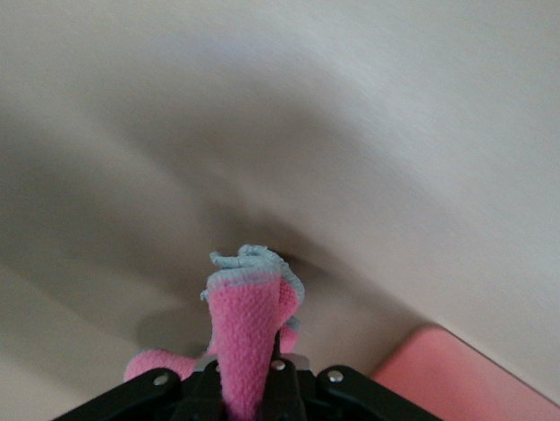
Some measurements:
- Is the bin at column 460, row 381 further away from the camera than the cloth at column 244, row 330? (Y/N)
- Y
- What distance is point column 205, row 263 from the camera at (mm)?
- 195 mm
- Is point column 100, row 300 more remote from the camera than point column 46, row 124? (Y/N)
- Y
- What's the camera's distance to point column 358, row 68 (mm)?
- 160 mm
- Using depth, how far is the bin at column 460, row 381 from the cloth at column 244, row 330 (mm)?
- 167 mm
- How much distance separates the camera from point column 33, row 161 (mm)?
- 181 mm
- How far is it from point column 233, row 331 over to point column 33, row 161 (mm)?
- 150 mm
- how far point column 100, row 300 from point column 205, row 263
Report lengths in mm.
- 69 mm
